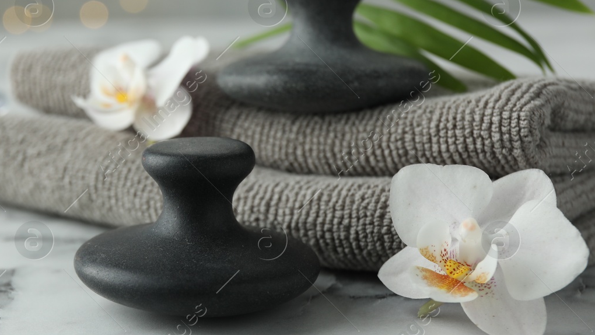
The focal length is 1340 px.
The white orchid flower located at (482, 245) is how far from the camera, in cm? 39.5
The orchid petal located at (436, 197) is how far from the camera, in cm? 40.0
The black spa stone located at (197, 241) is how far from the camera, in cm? 40.1
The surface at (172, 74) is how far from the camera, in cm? 49.2
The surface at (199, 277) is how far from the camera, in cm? 38.9
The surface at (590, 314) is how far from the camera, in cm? 40.9
